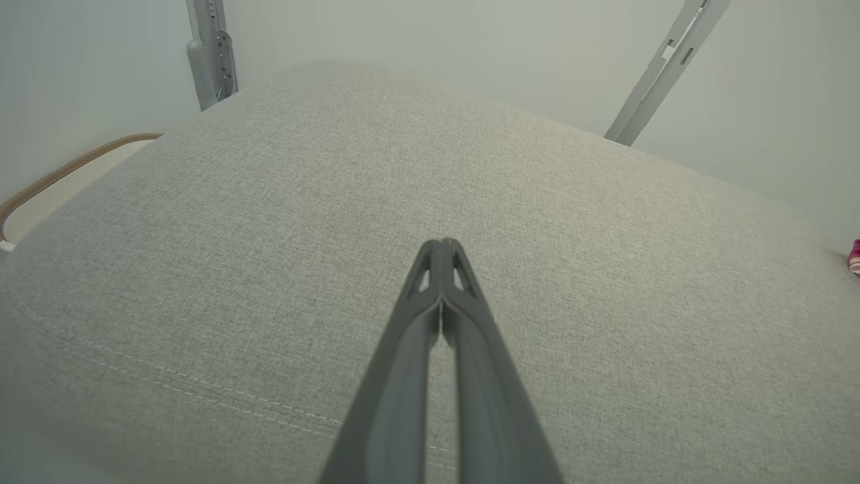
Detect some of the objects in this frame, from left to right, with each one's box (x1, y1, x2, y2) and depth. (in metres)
1. grey metal bracket: [187, 0, 238, 110], 0.766 m
2. grey metal bracket: [605, 0, 730, 146], 0.612 m

